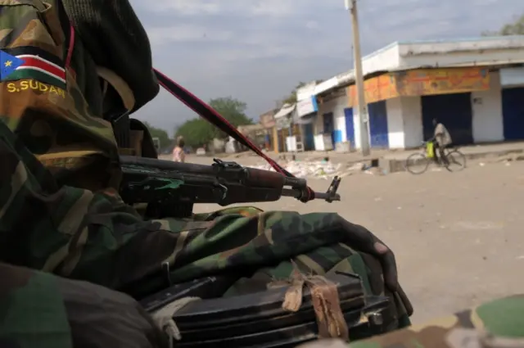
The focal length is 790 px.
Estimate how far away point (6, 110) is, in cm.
189.5
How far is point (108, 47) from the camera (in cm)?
195.7
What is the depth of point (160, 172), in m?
2.00
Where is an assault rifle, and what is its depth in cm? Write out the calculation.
Location: (207, 185)
Opposite edges: (122, 183), (336, 188)
Span in the image = √((336 − 122)² + (188 − 183)²) = 214 px
Actual span ≈ 55.0 cm
Depth = focal length × actual span / span in the image = 790 × 55.0 / 214 = 203.0 cm
